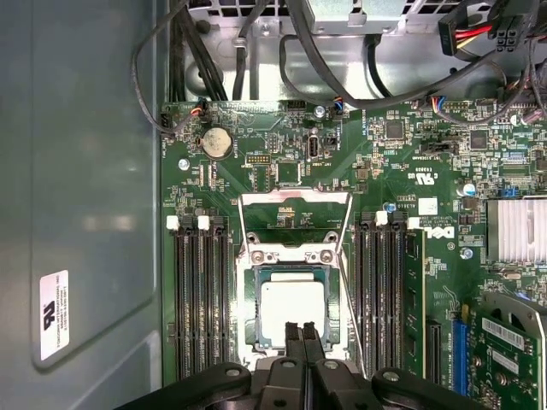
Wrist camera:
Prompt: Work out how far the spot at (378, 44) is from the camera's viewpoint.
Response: About 248 millimetres from the camera.

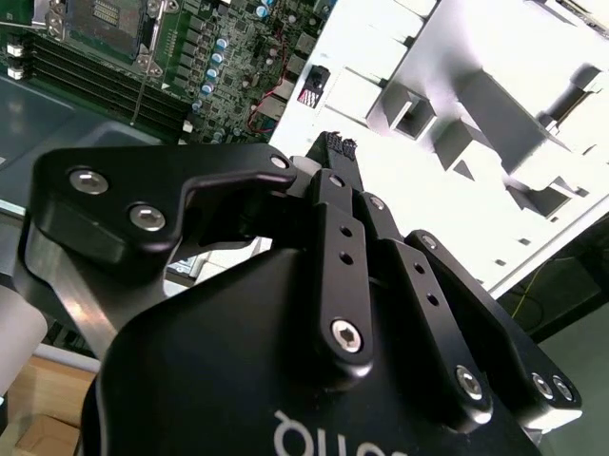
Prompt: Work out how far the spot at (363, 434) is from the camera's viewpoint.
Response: About 63 millimetres from the camera.

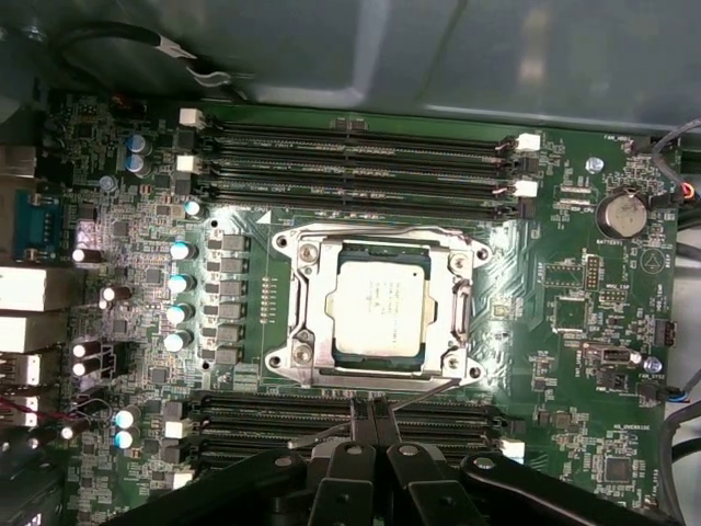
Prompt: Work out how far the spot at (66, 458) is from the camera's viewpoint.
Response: About 203 millimetres from the camera.

